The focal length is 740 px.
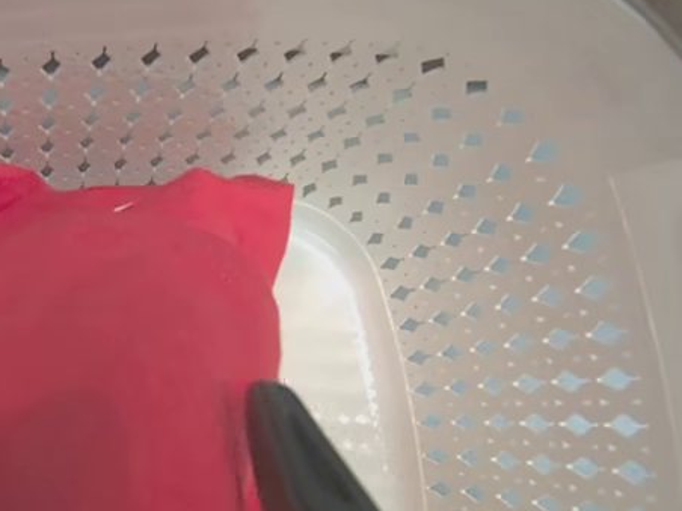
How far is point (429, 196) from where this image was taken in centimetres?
23.7

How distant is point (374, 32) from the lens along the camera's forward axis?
19.6 cm

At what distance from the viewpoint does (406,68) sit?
0.683 feet

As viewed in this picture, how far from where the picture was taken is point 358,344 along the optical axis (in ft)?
0.902
